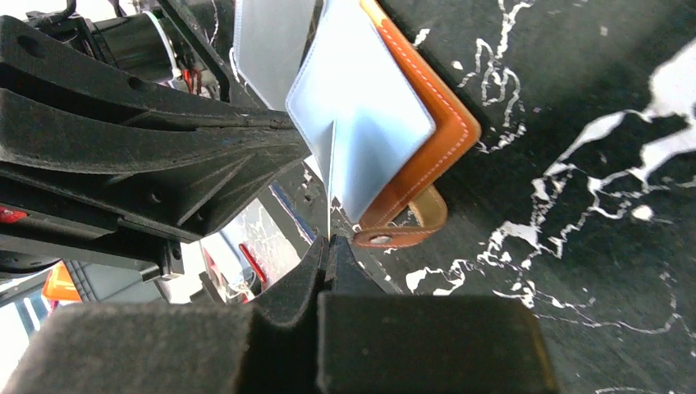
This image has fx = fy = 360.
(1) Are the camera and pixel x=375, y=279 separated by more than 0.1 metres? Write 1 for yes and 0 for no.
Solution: 1
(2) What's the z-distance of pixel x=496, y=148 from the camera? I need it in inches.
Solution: 5.0 inches
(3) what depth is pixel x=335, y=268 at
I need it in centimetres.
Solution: 10.5 centimetres
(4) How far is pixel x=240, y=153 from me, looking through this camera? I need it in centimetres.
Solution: 15.9 centimetres
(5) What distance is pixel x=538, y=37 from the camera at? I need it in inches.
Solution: 3.9 inches
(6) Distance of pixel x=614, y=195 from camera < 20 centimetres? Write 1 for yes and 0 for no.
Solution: 1
